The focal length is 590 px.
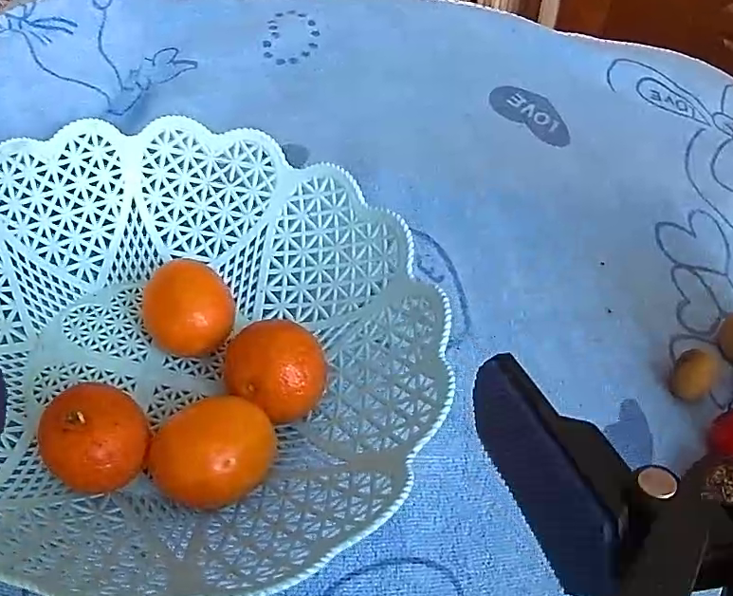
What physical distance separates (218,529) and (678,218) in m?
0.35

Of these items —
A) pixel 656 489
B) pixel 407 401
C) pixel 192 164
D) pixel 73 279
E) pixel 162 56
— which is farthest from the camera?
pixel 162 56

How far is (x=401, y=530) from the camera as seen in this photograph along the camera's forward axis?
0.20 metres

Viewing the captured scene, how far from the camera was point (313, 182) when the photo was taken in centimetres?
25.9

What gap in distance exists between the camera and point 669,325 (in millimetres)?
304

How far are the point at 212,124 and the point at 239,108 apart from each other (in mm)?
31

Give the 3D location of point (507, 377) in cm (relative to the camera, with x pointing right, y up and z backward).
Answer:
(2.7, -1.5, -10.8)

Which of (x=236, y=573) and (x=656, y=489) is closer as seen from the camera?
(x=656, y=489)

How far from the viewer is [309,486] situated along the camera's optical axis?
18.9cm

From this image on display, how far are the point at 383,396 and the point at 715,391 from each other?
19.8 cm

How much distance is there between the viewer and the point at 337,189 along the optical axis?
25.5 cm

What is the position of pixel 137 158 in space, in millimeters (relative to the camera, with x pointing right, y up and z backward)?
(-107, 65, -254)

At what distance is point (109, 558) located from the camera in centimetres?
15.4

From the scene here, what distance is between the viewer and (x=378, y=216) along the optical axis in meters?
0.25

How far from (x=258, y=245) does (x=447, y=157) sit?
160mm

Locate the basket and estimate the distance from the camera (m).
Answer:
[14, 242], 0.221 m

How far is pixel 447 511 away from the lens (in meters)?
0.21

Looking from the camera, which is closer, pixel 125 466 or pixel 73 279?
pixel 125 466
